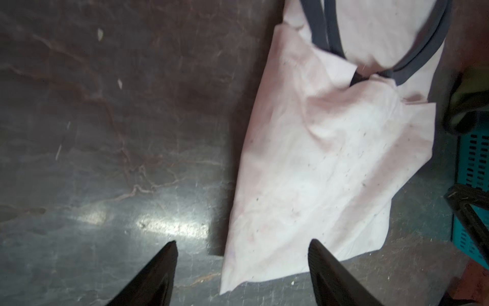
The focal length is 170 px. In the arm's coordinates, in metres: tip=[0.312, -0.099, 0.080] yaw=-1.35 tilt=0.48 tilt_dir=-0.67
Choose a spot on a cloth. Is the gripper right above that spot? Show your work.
Cloth: at (338, 142)
Spot straight below the gripper: (212, 197)
Error right in the picture: about 0.113 m
Error up in the picture: about 0.046 m
Picture right, in the arm's axes = (cos(yaw), sin(yaw)) = (cos(-1.35), sin(-1.35)) = (0.219, -0.976)
Picture up, in the arm's axes = (-sin(yaw), cos(yaw)) = (0.976, 0.219)
Move = error right * picture right + error up * picture up = 0.113 * (0.219, -0.976) + 0.046 * (0.976, 0.219) = (0.070, -0.100) m
Goal = tip + move = (0.312, -0.099) + (0.070, -0.100) = (0.382, -0.199) m
Length of the move = sqrt(0.070^2 + (-0.100)^2) = 0.122 m
Lined up (within 0.02 m)? 0.122 >= 0.02, so no
